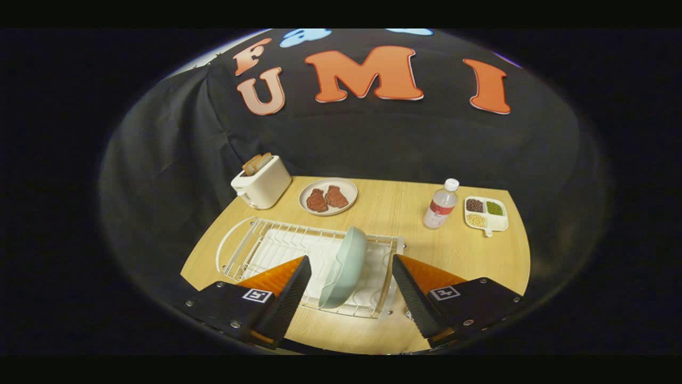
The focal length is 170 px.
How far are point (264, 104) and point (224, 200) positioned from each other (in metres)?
0.748

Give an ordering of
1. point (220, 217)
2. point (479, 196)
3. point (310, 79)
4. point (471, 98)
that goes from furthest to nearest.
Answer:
1. point (220, 217)
2. point (479, 196)
3. point (310, 79)
4. point (471, 98)

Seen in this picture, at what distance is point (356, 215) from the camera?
0.508m

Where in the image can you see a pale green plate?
(343, 268)

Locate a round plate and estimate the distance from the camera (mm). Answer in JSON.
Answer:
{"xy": [327, 197], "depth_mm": 566}

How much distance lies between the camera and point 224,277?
382 millimetres

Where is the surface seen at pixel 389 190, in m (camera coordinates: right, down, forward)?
(0.142, -0.031, 0.559)

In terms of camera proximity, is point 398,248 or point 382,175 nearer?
point 398,248

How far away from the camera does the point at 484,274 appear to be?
29.1cm

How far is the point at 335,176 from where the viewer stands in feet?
2.281

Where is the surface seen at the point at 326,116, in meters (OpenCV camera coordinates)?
(-0.060, -0.303, 0.496)

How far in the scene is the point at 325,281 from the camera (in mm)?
355

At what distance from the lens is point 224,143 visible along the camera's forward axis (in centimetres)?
73.0

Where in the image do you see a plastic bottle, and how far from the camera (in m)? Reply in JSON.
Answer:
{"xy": [440, 204], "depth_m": 0.339}

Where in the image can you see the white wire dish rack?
[277, 241]

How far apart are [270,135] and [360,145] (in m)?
0.379

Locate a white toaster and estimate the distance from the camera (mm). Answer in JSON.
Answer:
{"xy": [261, 182], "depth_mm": 525}

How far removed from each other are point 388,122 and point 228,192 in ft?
3.241

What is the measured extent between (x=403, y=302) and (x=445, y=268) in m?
0.137

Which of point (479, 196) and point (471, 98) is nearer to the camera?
point (471, 98)

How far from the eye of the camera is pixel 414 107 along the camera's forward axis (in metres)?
0.389

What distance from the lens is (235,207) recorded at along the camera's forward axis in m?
0.627
